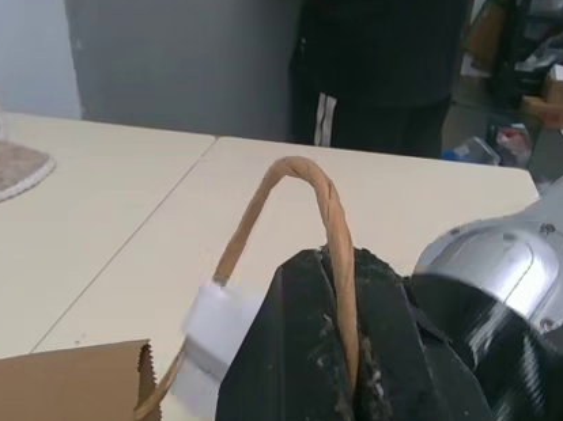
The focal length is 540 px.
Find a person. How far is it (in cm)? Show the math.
Pixel: (389, 19)
Edges: (298, 26), (463, 26)
Span in the image = 463 - 298 = 165 px
Physical span ≈ 27.6 cm
Distance from the camera = focal length · physical span / span in the image = 540 · 27.6 / 165 = 90.3 cm
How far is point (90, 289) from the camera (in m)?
0.414
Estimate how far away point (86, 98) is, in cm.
105.4
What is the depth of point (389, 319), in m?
0.068
